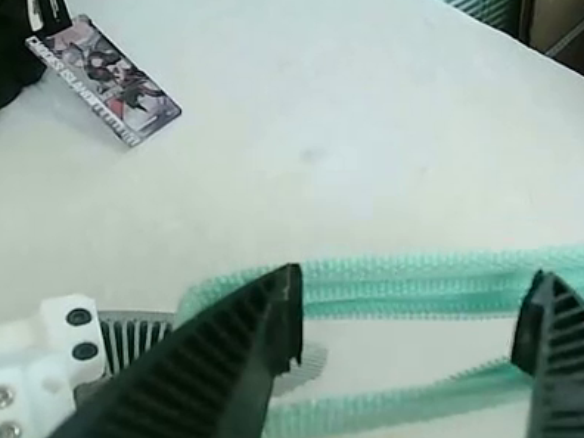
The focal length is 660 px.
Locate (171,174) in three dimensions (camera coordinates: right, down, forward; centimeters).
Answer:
(-7.8, -2.9, 43.8)

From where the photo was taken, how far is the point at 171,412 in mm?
96

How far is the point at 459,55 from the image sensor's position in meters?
0.508

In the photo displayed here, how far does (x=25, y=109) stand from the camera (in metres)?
0.479

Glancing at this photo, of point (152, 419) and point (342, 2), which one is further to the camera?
point (342, 2)

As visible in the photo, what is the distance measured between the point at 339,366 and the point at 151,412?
10.33 inches

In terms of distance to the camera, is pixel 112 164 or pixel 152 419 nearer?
pixel 152 419

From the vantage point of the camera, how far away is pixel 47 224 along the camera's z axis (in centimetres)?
41.4

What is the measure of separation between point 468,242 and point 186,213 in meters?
0.174

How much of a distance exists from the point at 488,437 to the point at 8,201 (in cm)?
31.2

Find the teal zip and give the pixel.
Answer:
(518, 267)

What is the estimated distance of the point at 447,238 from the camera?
39.8cm

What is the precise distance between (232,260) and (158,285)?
0.142 feet

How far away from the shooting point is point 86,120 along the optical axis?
47.1cm

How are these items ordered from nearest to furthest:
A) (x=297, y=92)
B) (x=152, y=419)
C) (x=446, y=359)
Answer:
(x=152, y=419) → (x=446, y=359) → (x=297, y=92)

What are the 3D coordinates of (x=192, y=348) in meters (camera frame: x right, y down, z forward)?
(-0.016, 0.021, 0.111)

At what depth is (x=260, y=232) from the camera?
0.407m

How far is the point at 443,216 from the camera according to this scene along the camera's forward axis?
0.409 m
